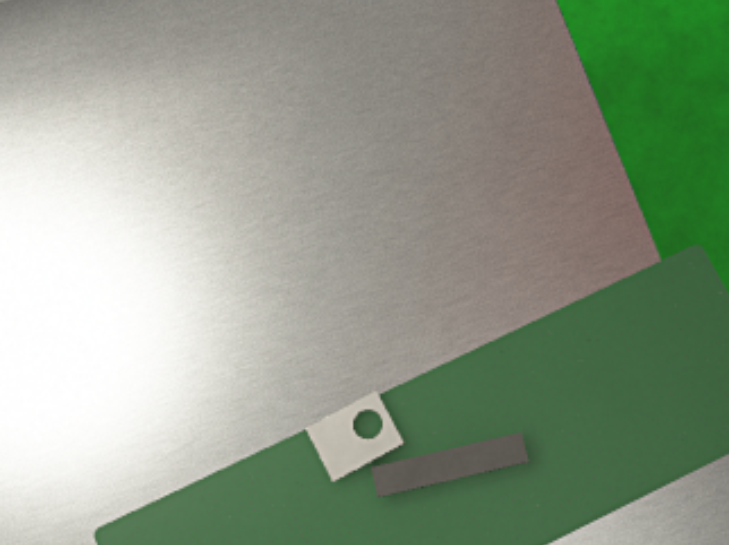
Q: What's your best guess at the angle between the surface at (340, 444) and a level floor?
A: 0 degrees
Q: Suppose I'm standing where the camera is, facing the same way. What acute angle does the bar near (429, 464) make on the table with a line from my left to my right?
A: 12 degrees
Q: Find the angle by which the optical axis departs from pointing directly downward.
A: 14 degrees
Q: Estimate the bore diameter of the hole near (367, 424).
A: 3.0 centimetres
